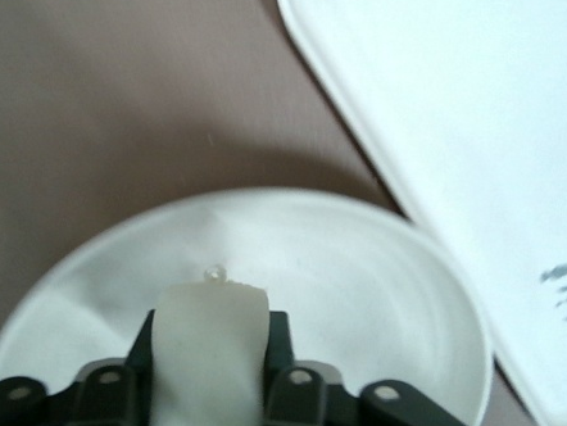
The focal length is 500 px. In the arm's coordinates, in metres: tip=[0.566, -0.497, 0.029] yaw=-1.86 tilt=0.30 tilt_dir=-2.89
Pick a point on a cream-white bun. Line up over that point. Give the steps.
Cream-white bun: at (207, 372)
Going straight down, the gripper lands at: (207, 300)
Gap right in the picture: about -0.005 m
Gap up in the picture: about 0.027 m (as if seen from straight overhead; perspective puts the point's pixel below the landing spot)
Picture right, in the arm's axes = (cos(yaw), sin(yaw)) = (cos(-1.86), sin(-1.86)) = (-0.285, -0.958)
Picture up, in the arm's axes = (-sin(yaw), cos(yaw)) = (0.958, -0.285)
Move = gap right * picture right + gap up * picture up = -0.005 * (-0.285, -0.958) + 0.027 * (0.958, -0.285) = (0.027, -0.003) m
Goal = tip + move = (0.566, -0.497) + (0.027, -0.003) = (0.593, -0.500) m
Distance to move = sqrt(0.027^2 + (-0.003)^2) = 0.027 m
Already lined up (within 0.02 m)? 0.027 >= 0.02, so no
